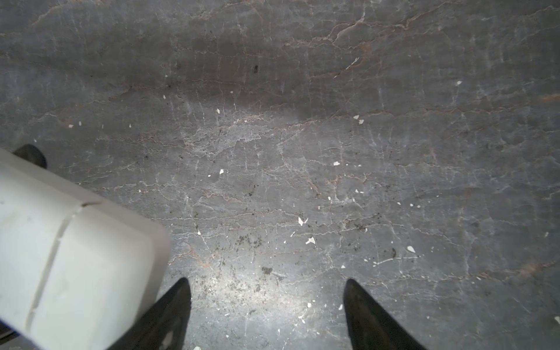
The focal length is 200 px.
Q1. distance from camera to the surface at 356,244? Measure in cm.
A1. 22.8 centimeters

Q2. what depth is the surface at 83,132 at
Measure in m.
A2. 0.261 meters

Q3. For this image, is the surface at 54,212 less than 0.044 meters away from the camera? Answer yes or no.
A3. No

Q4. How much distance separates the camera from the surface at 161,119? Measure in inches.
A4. 9.8 inches

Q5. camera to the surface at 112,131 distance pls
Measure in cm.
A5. 25.7 centimeters

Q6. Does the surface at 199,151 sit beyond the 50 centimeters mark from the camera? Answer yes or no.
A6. No

